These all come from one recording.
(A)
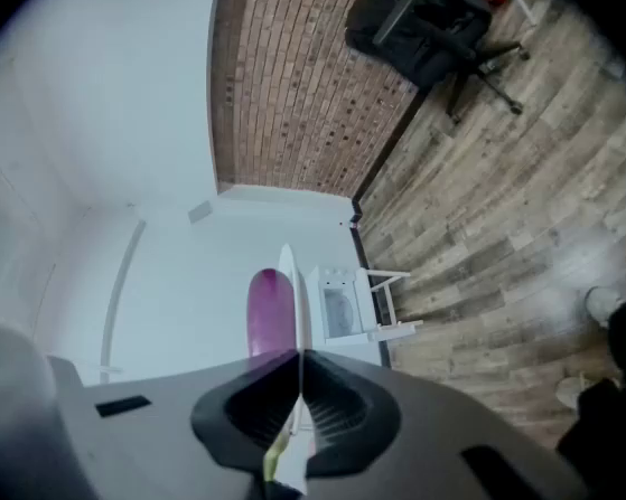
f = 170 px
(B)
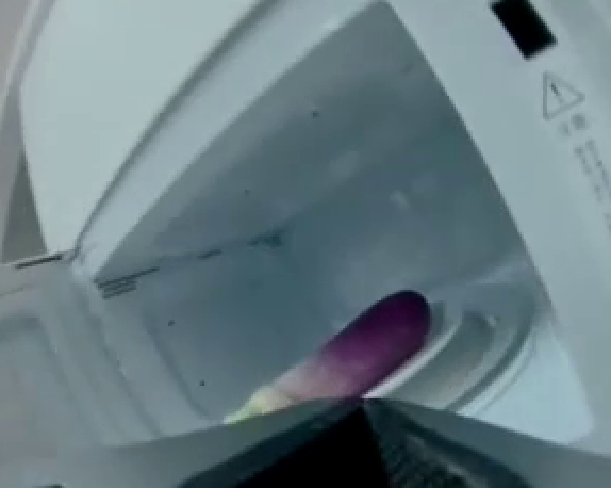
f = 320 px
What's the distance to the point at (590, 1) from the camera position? 55 millimeters.
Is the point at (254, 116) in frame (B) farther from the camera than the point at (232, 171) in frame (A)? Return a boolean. False
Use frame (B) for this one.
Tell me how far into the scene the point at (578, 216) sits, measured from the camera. 78 millimeters.
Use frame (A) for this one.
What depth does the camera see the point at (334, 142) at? 1225 millimeters.
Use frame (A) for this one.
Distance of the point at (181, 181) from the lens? 1089 millimeters.
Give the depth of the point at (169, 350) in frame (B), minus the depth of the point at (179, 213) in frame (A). -874 millimeters.
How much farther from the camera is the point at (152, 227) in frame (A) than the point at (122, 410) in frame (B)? 895 millimeters.
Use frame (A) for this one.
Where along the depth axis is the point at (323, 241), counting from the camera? 1550 millimeters.
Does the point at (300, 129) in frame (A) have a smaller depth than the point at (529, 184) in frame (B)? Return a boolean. False
